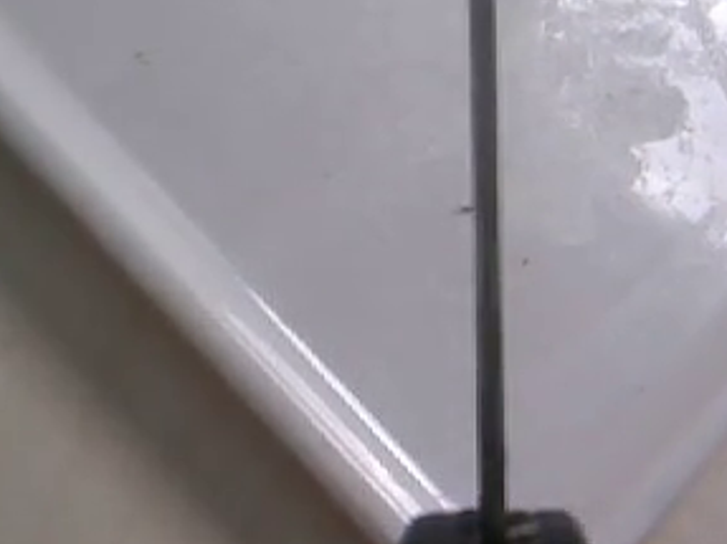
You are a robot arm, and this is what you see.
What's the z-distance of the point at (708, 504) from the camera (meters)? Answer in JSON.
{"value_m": 0.24}
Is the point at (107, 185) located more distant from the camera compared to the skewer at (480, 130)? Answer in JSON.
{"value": false}
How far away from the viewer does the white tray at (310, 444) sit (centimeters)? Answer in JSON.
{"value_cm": 21}
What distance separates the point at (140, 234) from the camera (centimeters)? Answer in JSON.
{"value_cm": 22}
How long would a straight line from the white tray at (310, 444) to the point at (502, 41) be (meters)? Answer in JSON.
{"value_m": 0.11}
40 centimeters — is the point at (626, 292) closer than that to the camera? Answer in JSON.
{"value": true}
